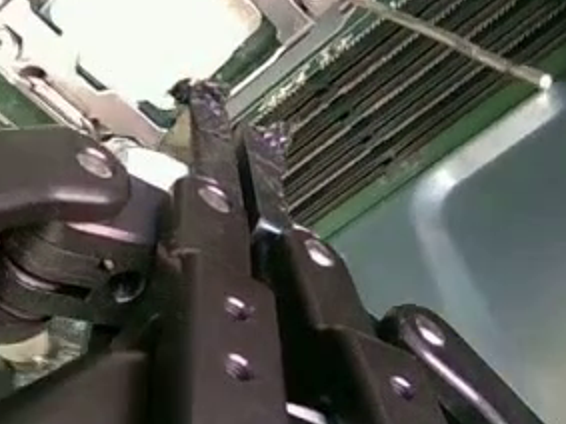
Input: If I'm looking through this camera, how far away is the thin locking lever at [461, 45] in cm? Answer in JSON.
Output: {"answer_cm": 21.7}
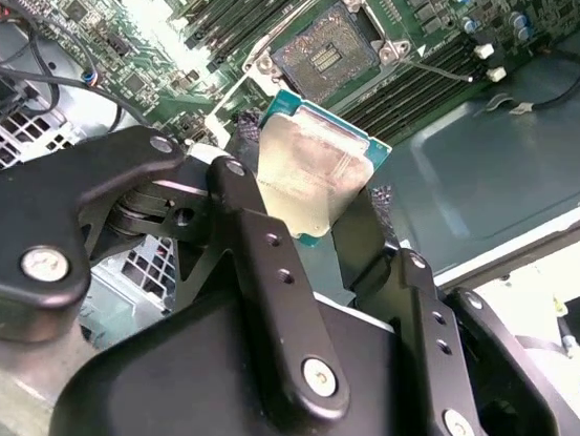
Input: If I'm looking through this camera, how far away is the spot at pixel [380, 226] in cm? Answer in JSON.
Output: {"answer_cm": 13.5}
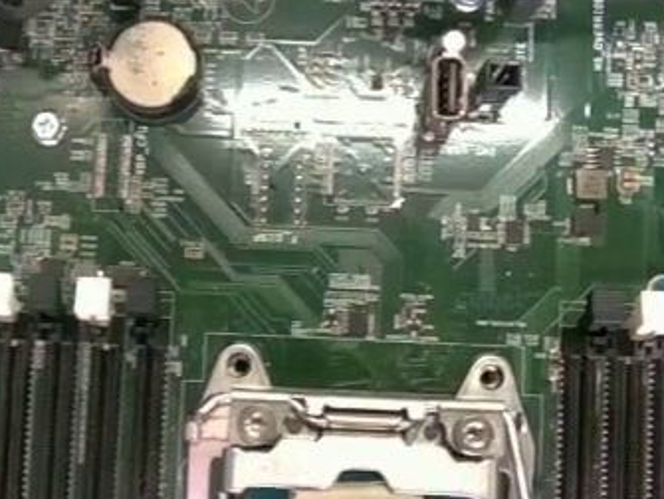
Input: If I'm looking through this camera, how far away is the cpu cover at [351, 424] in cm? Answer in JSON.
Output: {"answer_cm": 16.7}
